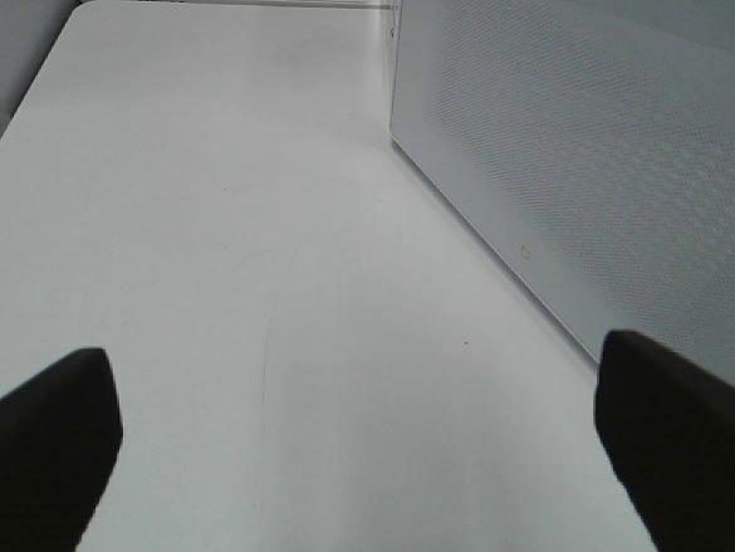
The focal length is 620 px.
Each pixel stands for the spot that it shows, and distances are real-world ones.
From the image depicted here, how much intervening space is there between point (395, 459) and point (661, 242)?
0.625ft

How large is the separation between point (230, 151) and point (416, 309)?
22.3cm

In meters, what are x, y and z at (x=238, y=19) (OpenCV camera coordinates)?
(-0.140, -0.277, 0.664)

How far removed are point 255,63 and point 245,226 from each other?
221mm

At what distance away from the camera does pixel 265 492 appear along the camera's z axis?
35.6 centimetres

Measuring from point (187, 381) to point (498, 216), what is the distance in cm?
23.9

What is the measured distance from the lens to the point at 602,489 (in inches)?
14.40

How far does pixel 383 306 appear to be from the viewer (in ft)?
1.438

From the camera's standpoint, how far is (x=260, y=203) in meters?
0.496

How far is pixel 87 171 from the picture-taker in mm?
511

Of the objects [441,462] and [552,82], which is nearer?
[552,82]

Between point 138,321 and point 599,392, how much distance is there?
0.361 m

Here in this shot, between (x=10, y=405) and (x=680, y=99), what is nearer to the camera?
(x=10, y=405)

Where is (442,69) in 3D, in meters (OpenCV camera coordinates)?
(0.053, -0.144, 0.432)

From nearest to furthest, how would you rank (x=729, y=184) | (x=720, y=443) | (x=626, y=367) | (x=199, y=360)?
(x=720, y=443) → (x=626, y=367) → (x=729, y=184) → (x=199, y=360)

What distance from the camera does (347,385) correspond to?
39.9cm

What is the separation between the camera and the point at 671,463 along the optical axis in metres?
0.100

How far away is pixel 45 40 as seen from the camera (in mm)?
627

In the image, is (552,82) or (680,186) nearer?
(680,186)

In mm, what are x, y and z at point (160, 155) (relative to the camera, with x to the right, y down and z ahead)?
(-177, -103, 526)

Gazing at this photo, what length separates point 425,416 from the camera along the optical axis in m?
0.388

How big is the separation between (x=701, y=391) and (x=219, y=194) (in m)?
0.447

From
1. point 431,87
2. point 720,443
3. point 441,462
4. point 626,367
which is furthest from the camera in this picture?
point 431,87
